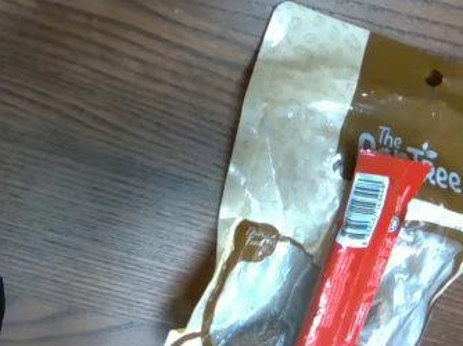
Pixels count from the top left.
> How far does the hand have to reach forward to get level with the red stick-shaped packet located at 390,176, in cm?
9.1 cm
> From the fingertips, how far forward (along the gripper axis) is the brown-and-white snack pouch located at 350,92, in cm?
11.5 cm
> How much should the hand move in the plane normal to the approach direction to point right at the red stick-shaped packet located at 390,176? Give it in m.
right by 0.067 m / down by 0.030 m
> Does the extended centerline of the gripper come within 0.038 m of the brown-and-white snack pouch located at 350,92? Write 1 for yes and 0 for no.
0
